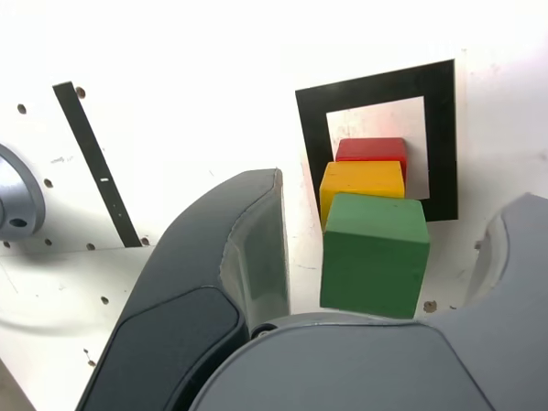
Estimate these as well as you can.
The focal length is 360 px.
How far into the scene is the surface at <51, 236>, counting from the camera? (Unit: centimetres) Number only.
Answer: 35.7
I need to know which is nearer the camera, the surface at <451, 121> or the surface at <107, 326>.
Answer: surface at <451, 121>
What depth does the camera see the surface at <522, 79> at? (Unit: centimetres) Number only.
Answer: 20.4
What's the depth of the surface at <8, 123> in this frame? (Unit: centimetres) Number only.
Answer: 30.9
distance from the surface at <522, 79> to the surface at <301, 62>? (Unit: centimetres) Number only.
Answer: 13.0
Depth to the surface at <152, 31>, please. (Unit: centimetres) Number only.
Answer: 24.5
From where this photo was taken, how far away is the surface at <301, 62>? (Unit: centimetres) Number only.
Answer: 23.0
